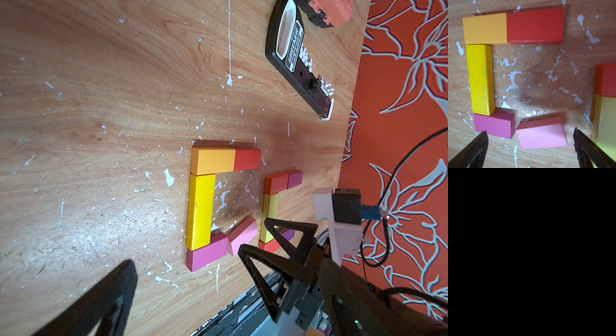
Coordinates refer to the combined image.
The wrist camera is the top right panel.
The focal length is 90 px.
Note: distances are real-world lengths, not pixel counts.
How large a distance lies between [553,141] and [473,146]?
0.292ft

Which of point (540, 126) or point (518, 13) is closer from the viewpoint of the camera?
point (518, 13)

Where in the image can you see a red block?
(535, 25)

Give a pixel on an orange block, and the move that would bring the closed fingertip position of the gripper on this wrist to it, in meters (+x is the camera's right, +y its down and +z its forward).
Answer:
[485,28], offset (-0.055, -0.111, 0.014)

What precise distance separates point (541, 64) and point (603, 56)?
0.215ft

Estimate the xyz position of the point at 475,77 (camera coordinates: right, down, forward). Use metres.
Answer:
(-0.078, -0.008, 0.128)

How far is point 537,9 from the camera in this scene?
10.7 cm

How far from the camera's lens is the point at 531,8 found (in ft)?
0.35

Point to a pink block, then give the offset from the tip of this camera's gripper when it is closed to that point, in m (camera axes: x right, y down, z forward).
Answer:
[541,135], offset (0.012, 0.012, 0.025)

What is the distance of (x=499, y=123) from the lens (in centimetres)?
13.2

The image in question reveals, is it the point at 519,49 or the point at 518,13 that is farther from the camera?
the point at 519,49

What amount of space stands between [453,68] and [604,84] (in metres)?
0.21

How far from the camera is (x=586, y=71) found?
0.349ft

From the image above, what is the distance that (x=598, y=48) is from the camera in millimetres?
99

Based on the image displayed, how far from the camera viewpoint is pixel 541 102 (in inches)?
5.01

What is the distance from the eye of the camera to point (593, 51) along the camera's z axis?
0.10 meters

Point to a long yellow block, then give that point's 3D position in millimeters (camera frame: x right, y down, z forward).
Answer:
(480,79), at (-69, -6, 126)

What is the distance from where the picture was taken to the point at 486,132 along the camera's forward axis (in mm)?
93

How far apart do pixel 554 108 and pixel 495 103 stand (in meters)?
0.09

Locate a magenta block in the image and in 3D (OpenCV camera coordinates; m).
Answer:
(493,125), at (-0.054, 0.055, 0.135)

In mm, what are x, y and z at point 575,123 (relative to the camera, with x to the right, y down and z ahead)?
(55, 46, 121)
